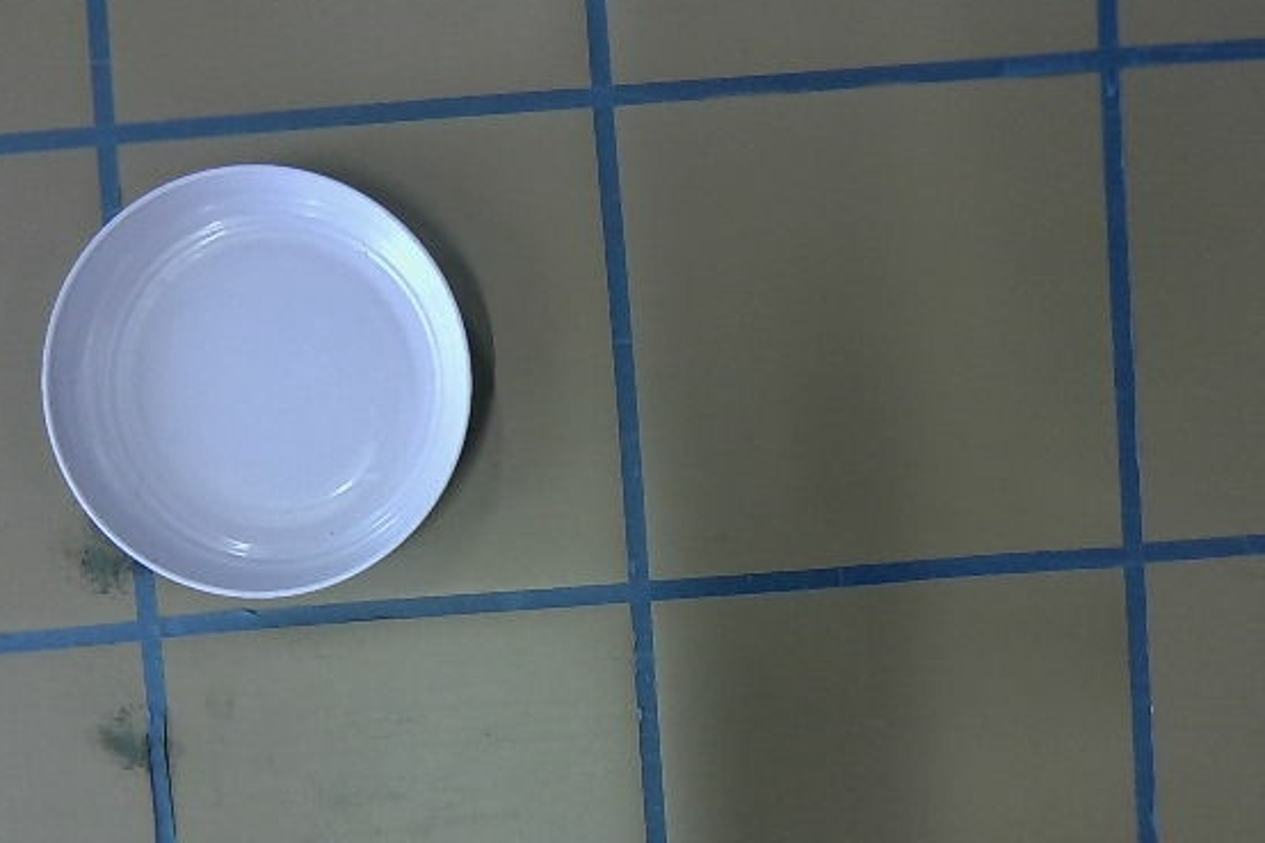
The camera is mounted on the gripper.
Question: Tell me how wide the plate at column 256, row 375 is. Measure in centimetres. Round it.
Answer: The plate at column 256, row 375: about 20 centimetres.

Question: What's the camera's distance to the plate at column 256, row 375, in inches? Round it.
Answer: It's roughly 20 inches from the lens.

